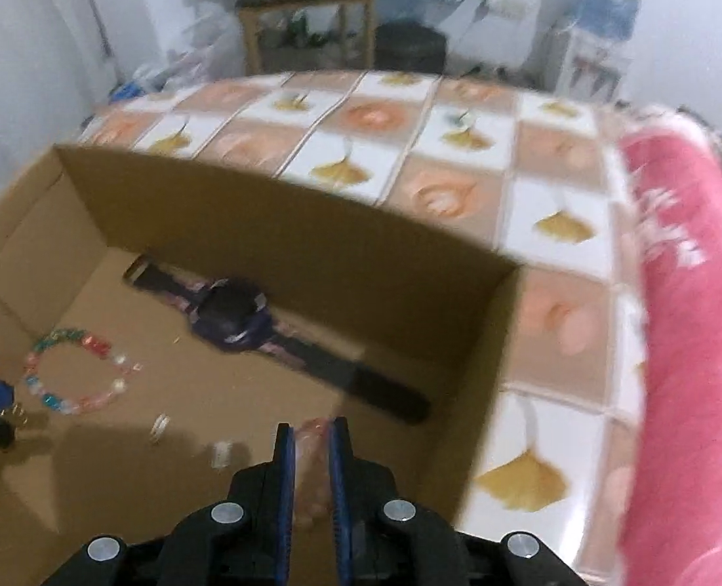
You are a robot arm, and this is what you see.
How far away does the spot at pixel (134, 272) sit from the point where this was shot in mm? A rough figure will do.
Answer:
It's 274 mm away.
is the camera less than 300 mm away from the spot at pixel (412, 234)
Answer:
yes
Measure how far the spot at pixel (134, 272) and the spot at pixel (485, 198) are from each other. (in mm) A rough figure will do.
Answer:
Around 290 mm.
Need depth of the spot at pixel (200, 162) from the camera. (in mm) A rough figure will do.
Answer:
Roughly 181 mm.
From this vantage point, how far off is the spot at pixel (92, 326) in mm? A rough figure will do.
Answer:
I'd estimate 250 mm.
